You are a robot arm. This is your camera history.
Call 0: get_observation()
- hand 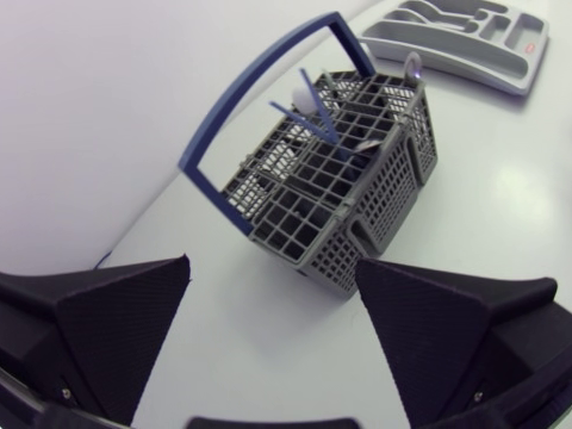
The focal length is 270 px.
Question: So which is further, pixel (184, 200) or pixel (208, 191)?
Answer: pixel (184, 200)

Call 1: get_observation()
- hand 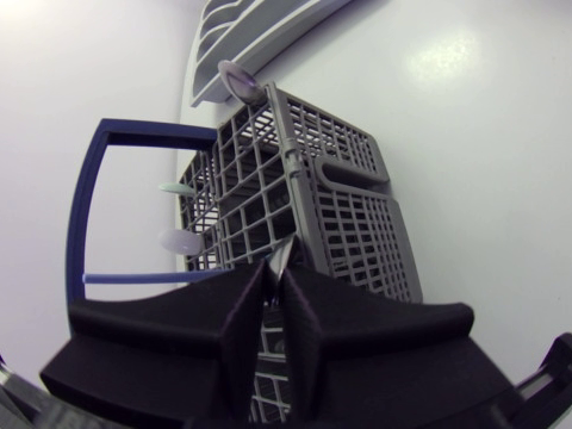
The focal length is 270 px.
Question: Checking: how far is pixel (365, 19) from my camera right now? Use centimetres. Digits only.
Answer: 22.5

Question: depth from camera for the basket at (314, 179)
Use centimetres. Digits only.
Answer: 13.8

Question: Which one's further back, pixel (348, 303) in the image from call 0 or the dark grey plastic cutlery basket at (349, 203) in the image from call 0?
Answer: pixel (348, 303) in the image from call 0

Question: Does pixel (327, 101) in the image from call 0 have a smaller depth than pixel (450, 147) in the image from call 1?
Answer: no

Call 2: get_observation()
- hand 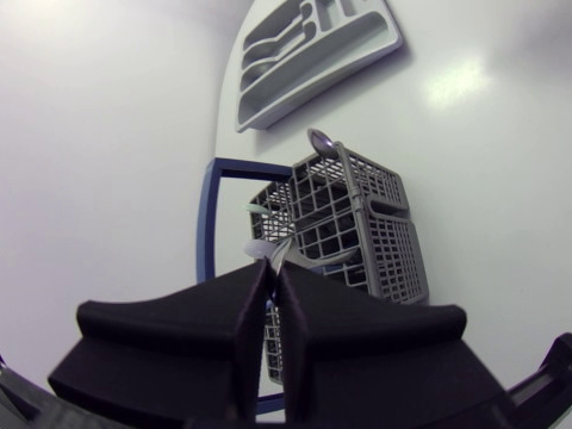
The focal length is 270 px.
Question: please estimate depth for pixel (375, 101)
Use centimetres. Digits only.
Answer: 33.5

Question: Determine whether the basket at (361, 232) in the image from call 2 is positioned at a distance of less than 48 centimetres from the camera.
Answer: yes

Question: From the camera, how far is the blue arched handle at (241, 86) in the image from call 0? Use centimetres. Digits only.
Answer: 17.8

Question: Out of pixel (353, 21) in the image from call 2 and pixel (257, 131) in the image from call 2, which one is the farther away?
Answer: pixel (257, 131) in the image from call 2

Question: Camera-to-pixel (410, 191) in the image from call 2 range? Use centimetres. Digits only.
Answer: 29.1

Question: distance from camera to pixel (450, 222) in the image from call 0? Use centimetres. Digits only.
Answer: 25.9

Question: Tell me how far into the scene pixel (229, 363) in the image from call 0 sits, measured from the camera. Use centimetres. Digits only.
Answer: 31.1

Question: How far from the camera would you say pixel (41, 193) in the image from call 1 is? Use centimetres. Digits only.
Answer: 39.0

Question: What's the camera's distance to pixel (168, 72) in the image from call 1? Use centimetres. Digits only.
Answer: 63.9

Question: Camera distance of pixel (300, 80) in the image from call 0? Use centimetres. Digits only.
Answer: 58.2

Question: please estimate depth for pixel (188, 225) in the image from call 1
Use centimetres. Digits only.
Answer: 21.0

